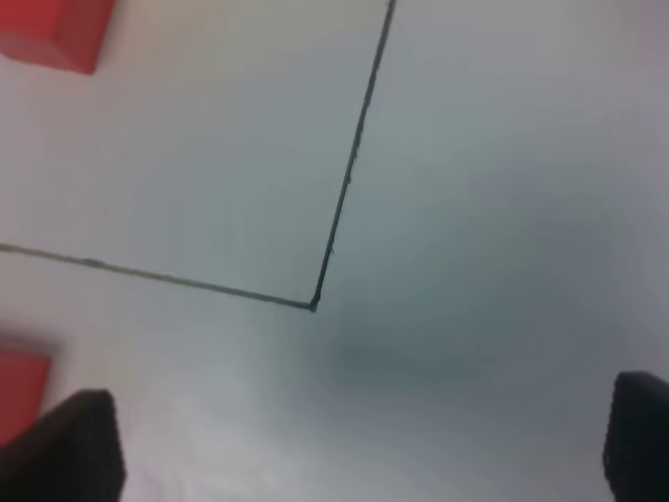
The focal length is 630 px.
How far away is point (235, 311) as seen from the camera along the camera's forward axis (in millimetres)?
261

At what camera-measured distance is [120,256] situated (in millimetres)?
267

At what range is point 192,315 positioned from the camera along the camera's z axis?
0.261 m

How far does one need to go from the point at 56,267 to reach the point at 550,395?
8.16 inches

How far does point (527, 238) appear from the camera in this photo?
0.864ft

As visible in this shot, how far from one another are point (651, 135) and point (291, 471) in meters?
0.202

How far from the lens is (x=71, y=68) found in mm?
274

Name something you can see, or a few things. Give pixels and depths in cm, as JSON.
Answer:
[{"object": "loose red block", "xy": [16, 392], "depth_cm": 25.2}]

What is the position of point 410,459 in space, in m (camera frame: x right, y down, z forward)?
(0.029, 0.081, 0.250)

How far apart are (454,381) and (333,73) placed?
0.139m

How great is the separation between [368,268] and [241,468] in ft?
0.306

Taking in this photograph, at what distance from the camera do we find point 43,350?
263 mm

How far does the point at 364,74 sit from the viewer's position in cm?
27.6

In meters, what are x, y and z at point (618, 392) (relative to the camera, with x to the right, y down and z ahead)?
(0.050, 0.025, 0.115)

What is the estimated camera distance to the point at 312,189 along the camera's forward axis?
0.268 metres
